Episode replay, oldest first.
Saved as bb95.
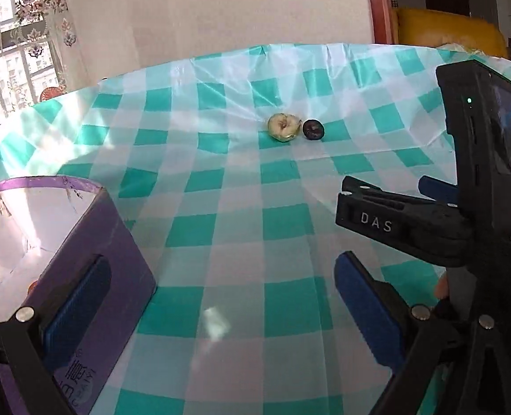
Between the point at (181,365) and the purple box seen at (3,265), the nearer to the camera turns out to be the point at (181,365).
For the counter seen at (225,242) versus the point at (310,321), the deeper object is the counter seen at (225,242).
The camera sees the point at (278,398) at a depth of 16.3cm.
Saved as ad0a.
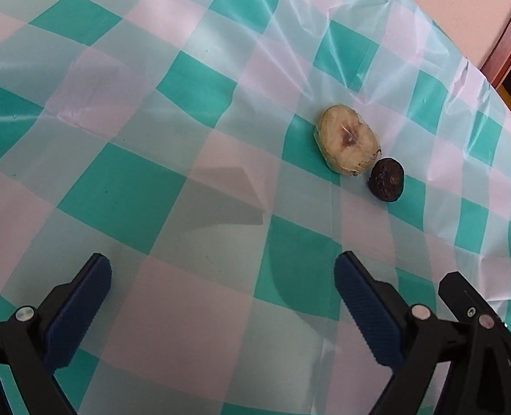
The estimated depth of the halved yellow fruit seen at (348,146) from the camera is 22.1cm.
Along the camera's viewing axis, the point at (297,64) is 23.1cm out.
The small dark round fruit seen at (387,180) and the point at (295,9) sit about 17.9cm from each other.
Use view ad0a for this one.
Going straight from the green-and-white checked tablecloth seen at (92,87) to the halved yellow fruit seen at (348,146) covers 20.3cm.
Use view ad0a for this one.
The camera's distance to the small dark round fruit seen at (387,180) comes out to 22.6cm.
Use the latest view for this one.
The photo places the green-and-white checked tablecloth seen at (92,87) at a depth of 14.2cm.
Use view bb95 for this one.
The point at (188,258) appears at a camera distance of 28.9cm.
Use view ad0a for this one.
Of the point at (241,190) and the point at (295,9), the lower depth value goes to the point at (241,190).
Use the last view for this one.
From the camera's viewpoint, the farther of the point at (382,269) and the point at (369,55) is the point at (369,55).
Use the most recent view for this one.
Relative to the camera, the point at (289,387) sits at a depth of 11.7cm.
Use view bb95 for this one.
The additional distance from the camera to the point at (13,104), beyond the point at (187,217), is 50.6cm.
